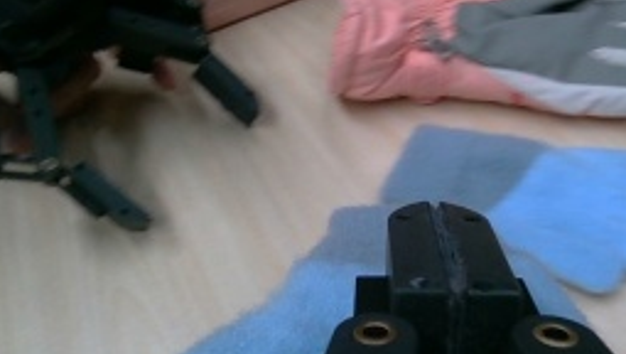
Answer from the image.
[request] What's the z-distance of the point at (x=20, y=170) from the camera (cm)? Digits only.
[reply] 23.9
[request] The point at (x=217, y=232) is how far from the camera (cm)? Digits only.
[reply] 25.7
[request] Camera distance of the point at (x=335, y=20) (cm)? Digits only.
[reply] 36.0
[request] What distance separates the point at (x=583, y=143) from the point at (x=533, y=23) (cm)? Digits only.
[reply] 6.7
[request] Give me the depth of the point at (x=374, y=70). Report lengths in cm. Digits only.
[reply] 26.8
